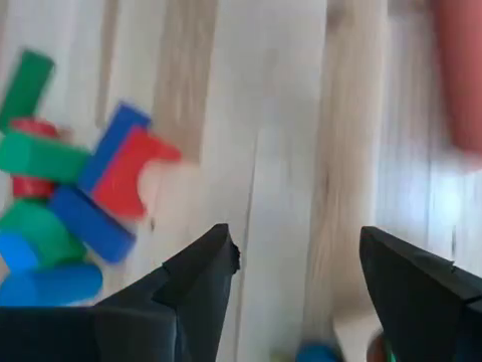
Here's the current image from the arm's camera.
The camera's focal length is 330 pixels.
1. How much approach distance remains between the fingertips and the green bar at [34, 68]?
19.4 cm
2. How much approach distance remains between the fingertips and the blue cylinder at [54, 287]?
8.0 cm
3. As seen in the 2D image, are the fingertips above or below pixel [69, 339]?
above
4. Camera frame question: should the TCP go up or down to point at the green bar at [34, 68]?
up
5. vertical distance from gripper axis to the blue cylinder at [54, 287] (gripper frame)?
8.4 cm down
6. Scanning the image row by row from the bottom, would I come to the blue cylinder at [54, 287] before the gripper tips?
yes
